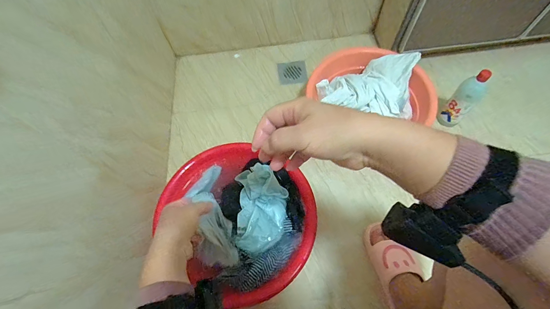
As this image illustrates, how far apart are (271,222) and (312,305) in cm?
22.3

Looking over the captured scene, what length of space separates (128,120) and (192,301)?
471mm

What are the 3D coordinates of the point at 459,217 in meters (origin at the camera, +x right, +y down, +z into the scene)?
(0.158, 0.053, 0.237)

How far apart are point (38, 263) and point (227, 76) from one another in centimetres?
72.7

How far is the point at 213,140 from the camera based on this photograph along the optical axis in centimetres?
87.0

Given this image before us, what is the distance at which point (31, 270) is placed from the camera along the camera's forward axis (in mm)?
370

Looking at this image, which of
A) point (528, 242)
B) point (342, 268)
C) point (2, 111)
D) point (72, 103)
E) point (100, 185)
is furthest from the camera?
point (342, 268)

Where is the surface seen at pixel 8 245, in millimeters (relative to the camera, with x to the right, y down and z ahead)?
(-331, 113, 343)

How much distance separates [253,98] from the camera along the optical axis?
0.914 meters

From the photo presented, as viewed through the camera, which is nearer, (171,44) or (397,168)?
(397,168)

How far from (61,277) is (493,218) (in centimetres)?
54.6

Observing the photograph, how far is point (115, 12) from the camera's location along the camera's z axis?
2.174 feet

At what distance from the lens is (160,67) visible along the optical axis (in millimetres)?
887

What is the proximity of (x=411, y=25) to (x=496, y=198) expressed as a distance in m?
0.730

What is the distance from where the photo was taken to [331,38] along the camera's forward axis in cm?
99.7

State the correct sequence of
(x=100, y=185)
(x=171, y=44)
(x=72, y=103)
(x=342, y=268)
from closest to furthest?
(x=72, y=103) → (x=100, y=185) → (x=342, y=268) → (x=171, y=44)

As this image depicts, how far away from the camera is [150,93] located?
797 millimetres

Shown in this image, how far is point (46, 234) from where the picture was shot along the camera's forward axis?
40.1cm

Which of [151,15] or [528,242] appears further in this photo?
[151,15]

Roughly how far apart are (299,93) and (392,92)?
0.961 feet

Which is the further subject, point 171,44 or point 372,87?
point 171,44

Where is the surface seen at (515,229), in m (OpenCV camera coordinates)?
(0.185, 0.058, 0.213)

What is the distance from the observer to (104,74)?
1.912 ft
